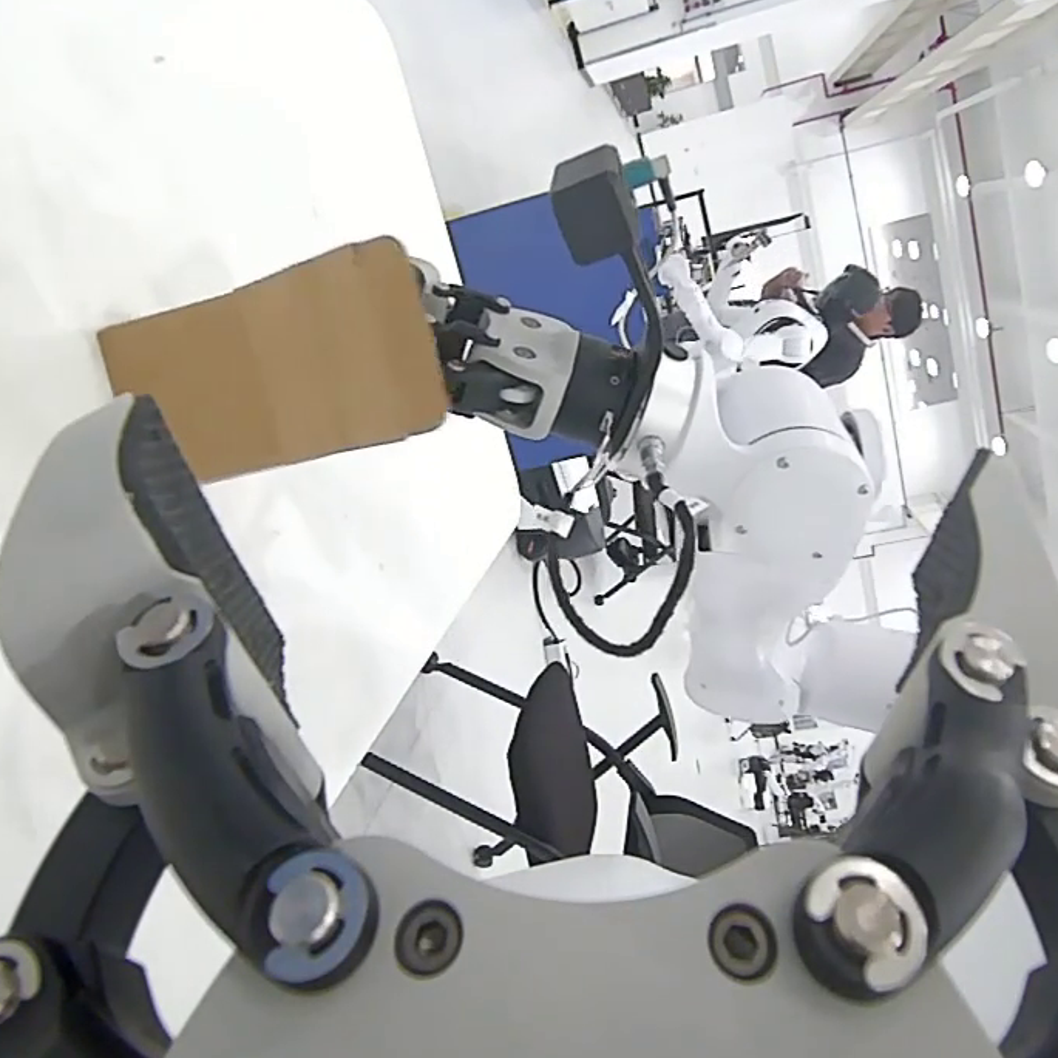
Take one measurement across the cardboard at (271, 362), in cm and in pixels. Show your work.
Physical size ≈ 7.9 cm
Endpoints: (249, 285), (300, 460)
Apparent size = √((300 - 249)² + (460 - 285)²) = 182 px
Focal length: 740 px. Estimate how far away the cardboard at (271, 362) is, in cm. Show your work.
Distance = focal length · physical size / apparent size = 740 · 7.9 / 182 = 32.1 cm
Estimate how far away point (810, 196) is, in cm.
698.2
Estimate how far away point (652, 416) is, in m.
0.366
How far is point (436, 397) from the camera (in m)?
0.319
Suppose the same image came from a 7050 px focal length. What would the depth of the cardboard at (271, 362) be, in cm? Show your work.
Distance = focal length · physical size / apparent size = 7050 · 7.9 / 182 = 306.0 cm
